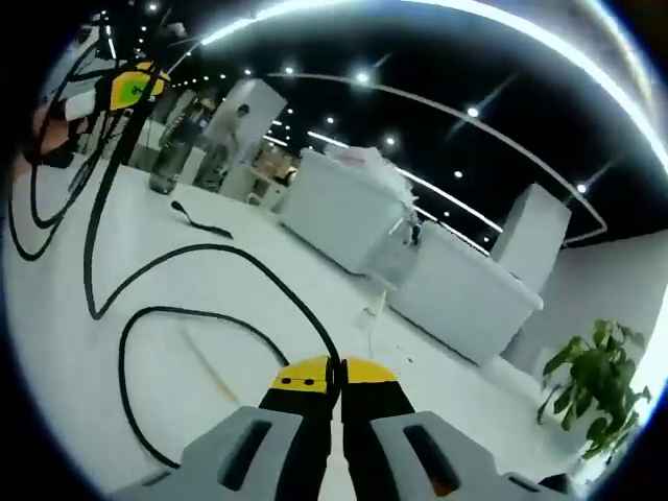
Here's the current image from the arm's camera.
I want to know how far point x=328, y=150 is from point x=188, y=332. I need it in meters. My estimate is 0.815 m.
Which is closer to the camera if you compare point x=225, y=300 and point x=188, y=332? Point x=188, y=332 sits closer.
Work out which of point x=323, y=135 and point x=353, y=209 is closer to the camera. Point x=353, y=209 sits closer.
Kindly provide the distance between point x=353, y=209 and point x=471, y=318. I need it in meters. Best guess: 0.448 m.
